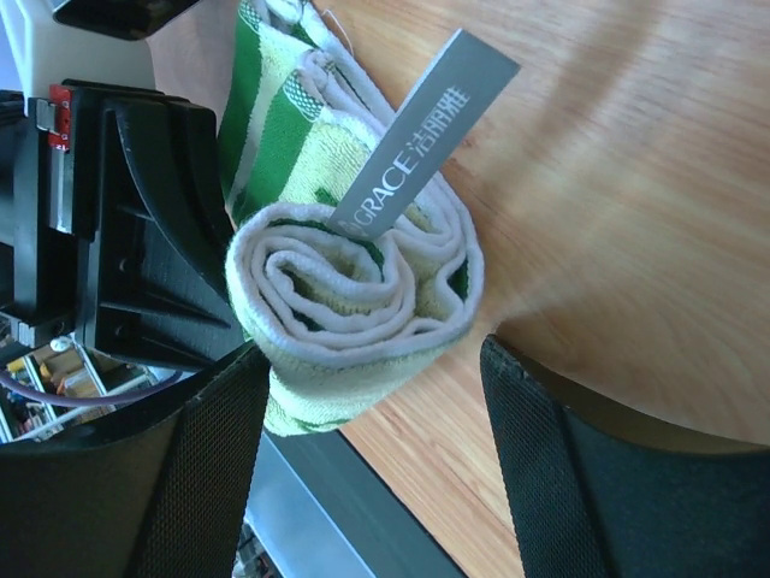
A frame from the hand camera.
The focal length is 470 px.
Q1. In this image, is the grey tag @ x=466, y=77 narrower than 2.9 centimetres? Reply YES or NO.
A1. YES

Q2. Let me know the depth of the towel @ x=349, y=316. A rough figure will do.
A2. The distance between the lens and the towel @ x=349, y=316 is 12 centimetres.

